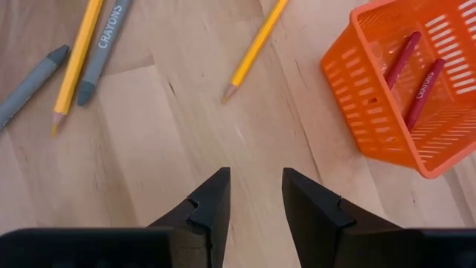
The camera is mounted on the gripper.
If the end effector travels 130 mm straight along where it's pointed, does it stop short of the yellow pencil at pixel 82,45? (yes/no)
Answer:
No.
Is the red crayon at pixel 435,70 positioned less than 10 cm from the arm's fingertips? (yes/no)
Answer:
No.
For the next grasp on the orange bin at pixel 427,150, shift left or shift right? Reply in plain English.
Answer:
Relative to the end effector, the orange bin at pixel 427,150 falls on the right.
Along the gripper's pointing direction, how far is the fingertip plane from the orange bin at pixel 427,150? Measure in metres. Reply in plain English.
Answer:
Counting only the direction the gripper points, the orange bin at pixel 427,150 is ahead of the jaw tips by 0.060 m.
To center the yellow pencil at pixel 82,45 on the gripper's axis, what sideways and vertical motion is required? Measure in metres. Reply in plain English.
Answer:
The sideways and vertical offset from the gripper's axis to the yellow pencil at pixel 82,45 is 0.108 m left and 0.056 m up.
